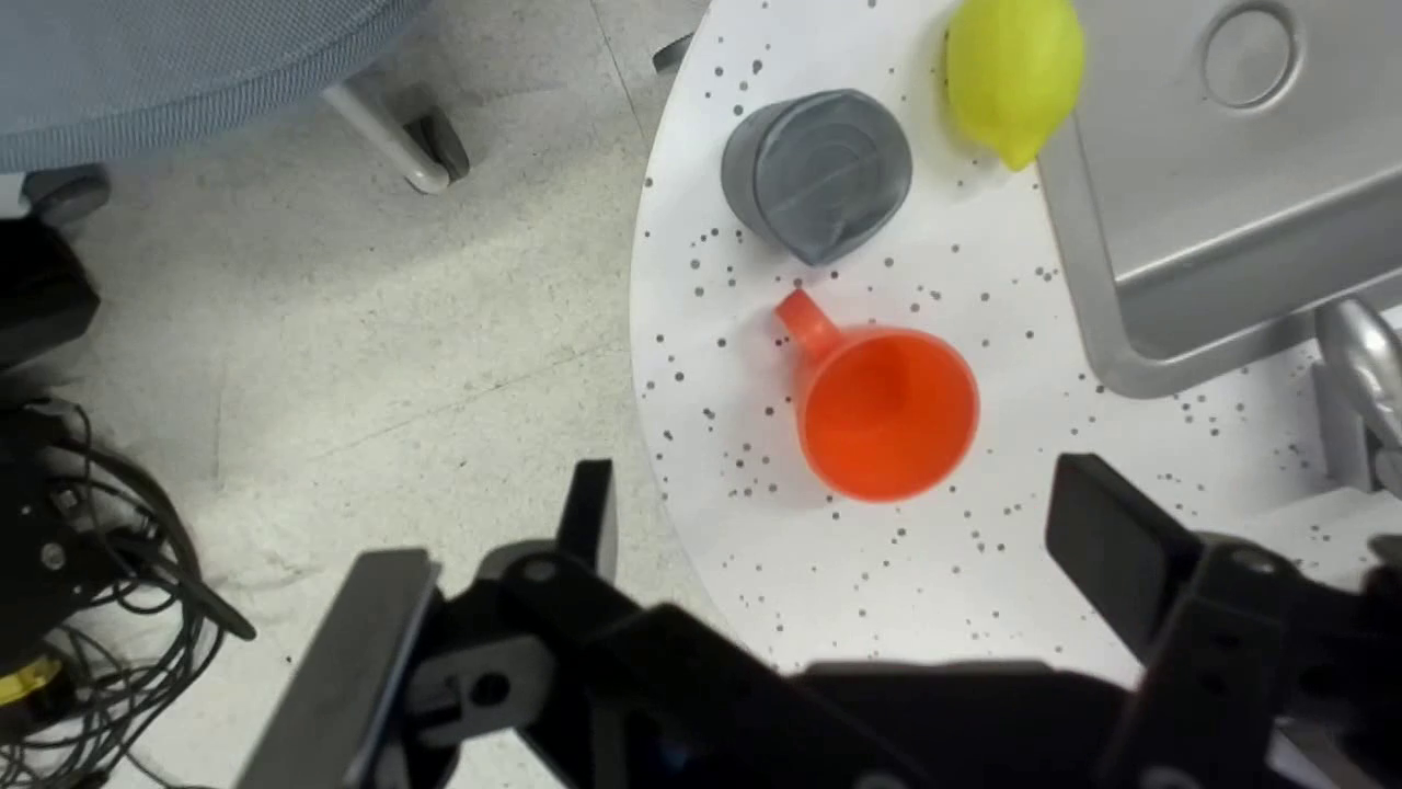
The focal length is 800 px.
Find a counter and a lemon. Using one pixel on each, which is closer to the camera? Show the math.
Counter: at (931, 582), depth: about 31.4 cm
Lemon: at (1013, 70), depth: about 22.7 cm
Depths: 22.7 < 31.4
Closer: lemon
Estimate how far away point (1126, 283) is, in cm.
34.6
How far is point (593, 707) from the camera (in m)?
0.096
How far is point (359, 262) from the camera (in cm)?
80.0
